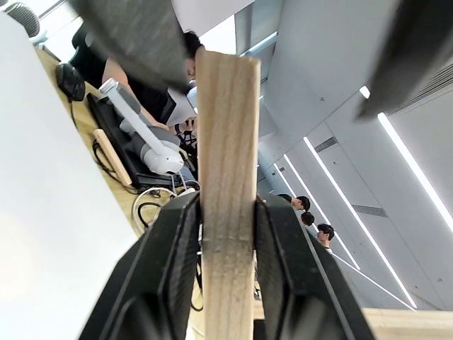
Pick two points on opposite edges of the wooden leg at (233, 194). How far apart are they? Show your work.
Real size ≈ 2.3 cm
Edges: (200, 194), (255, 194)
Size in the image = 255 - 200 = 55 px
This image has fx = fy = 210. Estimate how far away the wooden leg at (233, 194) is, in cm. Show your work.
Depth = focal length · real size / size in the image = 210 · 2.3 / 55 = 8.8 cm
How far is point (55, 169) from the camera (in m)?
0.310
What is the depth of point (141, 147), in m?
0.554
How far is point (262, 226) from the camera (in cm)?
8.0
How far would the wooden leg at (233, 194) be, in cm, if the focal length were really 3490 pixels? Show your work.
Depth = focal length · real size / size in the image = 3490 · 2.3 / 55 = 145.9 cm
